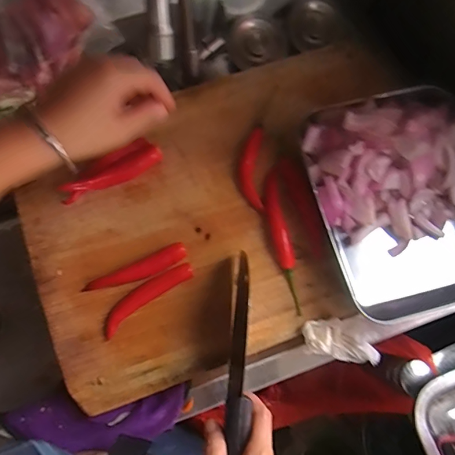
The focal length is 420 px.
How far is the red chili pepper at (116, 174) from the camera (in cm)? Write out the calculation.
Endpoints: (63, 201), (161, 154)
True size ≈ 12.5 cm
Size in pixels = √((161 − 63)² + (201 − 154)²) = 109 px
Depth = focal length × true size / size in pixels = 420 × 12.5 / 109 = 48.2 cm
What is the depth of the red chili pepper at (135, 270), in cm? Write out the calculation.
Endpoints: (84, 291), (183, 245)
True size ≈ 12.1 cm
Size in pixels = √((183 − 84)² + (291 − 245)²) = 109 px
Depth = focal length × true size / size in pixels = 420 × 12.1 / 109 = 46.6 cm
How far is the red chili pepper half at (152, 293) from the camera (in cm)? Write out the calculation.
Endpoints: (104, 327), (189, 263)
True size ≈ 11.6 cm
Size in pixels = √((189 − 104)² + (327 − 263)²) = 106 px
Depth = focal length × true size / size in pixels = 420 × 11.6 / 106 = 46.0 cm
